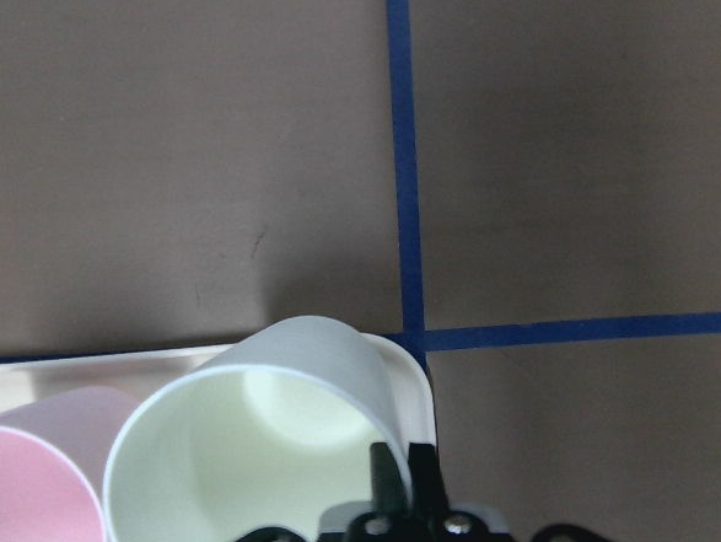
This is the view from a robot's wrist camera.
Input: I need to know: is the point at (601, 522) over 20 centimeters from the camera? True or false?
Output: true
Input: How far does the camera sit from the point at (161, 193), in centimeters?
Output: Around 27.6 centimeters.
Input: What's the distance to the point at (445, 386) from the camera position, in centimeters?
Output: Approximately 28.4 centimeters.
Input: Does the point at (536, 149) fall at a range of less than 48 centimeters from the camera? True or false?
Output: true
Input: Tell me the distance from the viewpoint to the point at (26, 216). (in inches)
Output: Close to 10.9 inches.
